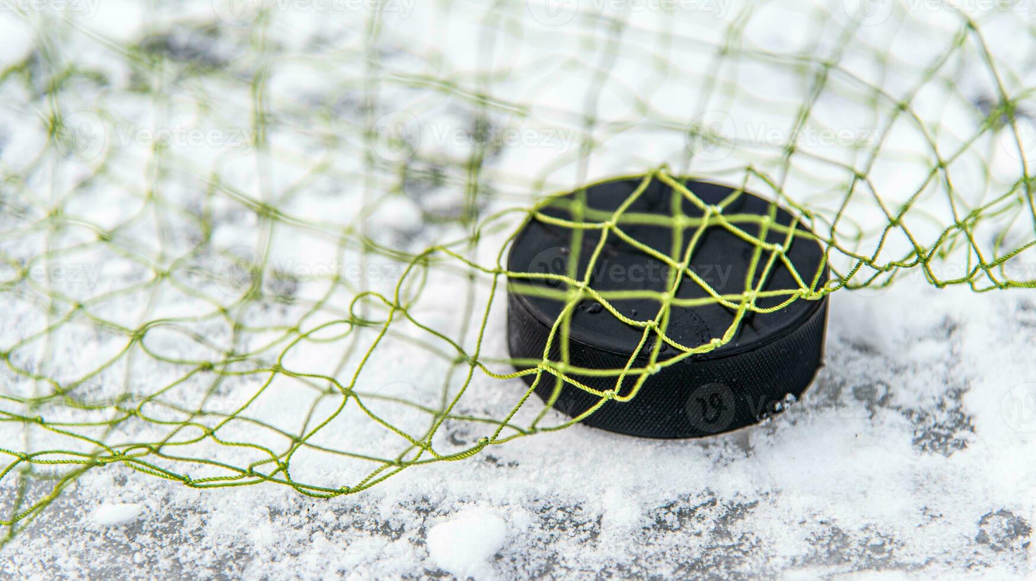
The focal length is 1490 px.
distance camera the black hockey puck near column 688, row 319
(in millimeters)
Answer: 351 millimeters
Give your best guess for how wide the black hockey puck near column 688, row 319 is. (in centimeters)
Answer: 7.6 centimeters
